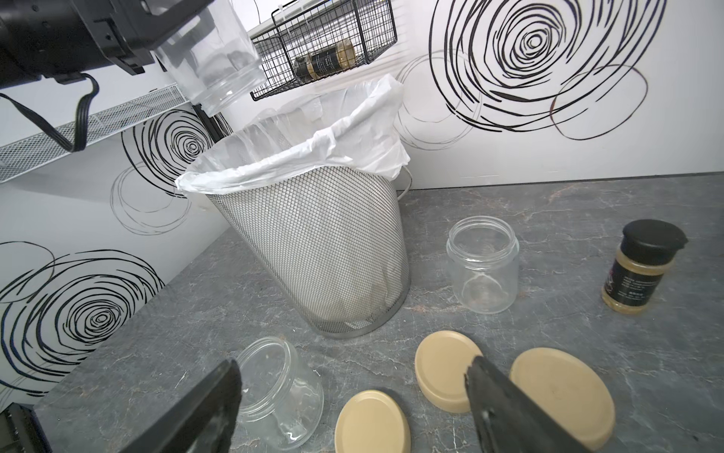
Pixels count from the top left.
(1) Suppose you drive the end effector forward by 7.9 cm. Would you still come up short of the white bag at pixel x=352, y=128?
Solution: Yes
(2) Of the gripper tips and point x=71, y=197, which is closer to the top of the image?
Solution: Point x=71, y=197
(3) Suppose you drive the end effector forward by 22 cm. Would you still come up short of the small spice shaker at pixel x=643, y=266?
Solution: No
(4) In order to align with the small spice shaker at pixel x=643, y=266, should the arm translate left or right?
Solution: right
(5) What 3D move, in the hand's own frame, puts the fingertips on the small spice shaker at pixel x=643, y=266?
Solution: Right: 29.2 cm; down: 6.2 cm; forward: 15.2 cm
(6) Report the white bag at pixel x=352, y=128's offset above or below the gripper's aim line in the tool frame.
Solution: Up: 5.8 cm
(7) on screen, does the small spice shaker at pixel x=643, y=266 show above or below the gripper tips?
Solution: Above
